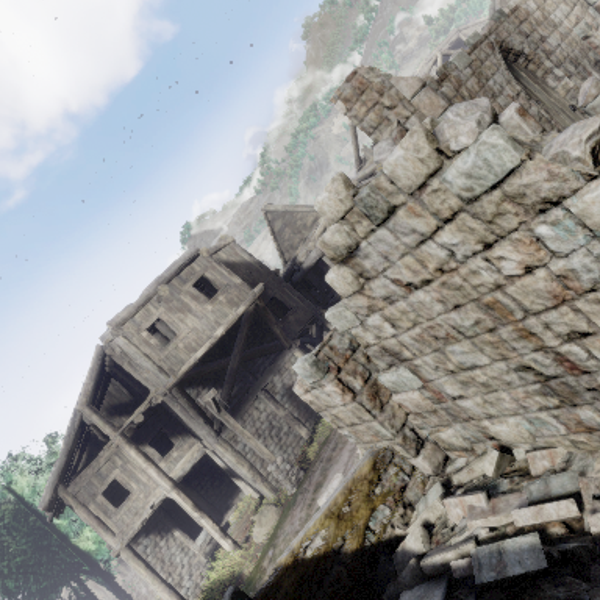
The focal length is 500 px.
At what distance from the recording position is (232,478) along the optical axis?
24148 mm

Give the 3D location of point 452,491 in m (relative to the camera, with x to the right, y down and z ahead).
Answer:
(2.17, 2.65, 7.12)

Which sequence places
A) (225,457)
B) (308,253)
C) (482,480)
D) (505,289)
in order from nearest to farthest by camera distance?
(505,289) → (482,480) → (225,457) → (308,253)

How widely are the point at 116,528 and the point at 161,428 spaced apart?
3.94m

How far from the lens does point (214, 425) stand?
66.7 ft

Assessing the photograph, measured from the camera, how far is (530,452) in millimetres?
6069

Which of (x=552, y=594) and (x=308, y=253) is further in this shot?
(x=308, y=253)

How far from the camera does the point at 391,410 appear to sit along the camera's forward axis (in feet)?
25.8

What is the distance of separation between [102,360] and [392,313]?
1671 cm

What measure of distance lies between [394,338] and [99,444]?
23.1 m

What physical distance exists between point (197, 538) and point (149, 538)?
6.80ft

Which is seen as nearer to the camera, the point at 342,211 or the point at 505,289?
the point at 505,289

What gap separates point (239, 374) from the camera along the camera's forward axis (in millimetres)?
21550

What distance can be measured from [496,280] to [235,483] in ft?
72.7

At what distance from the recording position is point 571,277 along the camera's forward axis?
414 cm

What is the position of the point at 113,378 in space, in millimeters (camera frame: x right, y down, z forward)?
(-9354, 3852, 26858)

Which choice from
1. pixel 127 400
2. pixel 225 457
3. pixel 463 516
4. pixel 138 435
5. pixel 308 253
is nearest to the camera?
pixel 463 516

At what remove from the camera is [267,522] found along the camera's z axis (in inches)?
733

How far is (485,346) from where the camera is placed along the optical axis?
5500mm

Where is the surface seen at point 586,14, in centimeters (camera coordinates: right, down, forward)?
(944, -939, 1492)

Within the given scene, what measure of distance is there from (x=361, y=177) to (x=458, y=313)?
2063cm

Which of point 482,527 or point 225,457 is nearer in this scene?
point 482,527

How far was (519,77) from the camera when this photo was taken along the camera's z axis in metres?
12.9
